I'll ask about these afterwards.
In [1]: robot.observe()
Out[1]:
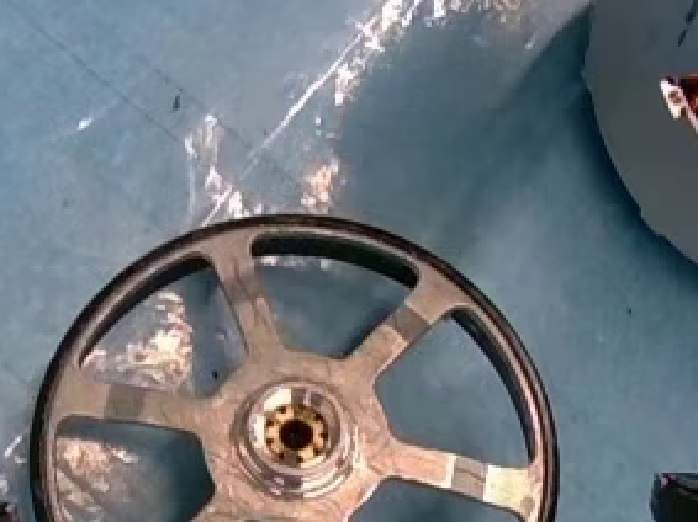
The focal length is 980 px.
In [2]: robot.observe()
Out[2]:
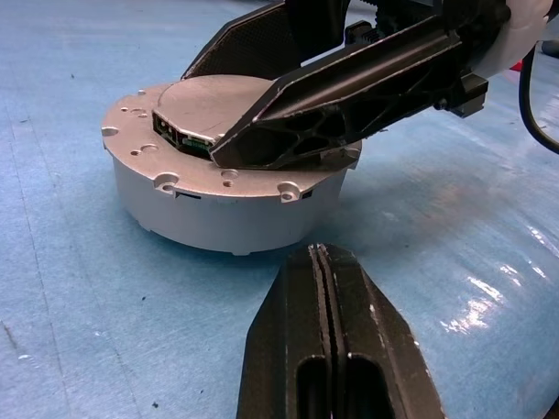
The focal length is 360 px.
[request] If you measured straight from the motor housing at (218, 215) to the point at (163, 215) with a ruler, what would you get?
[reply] 20mm
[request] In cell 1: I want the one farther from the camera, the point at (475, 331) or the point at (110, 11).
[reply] The point at (110, 11)
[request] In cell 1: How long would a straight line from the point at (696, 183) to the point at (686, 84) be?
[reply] 18mm
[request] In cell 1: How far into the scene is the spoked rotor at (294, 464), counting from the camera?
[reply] 148mm
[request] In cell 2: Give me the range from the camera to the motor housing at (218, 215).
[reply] 113mm
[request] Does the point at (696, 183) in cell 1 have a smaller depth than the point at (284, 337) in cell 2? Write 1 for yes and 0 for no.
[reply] 0
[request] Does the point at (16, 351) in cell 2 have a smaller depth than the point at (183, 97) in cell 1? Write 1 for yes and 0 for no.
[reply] 1
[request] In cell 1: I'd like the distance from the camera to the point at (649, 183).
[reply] 200mm
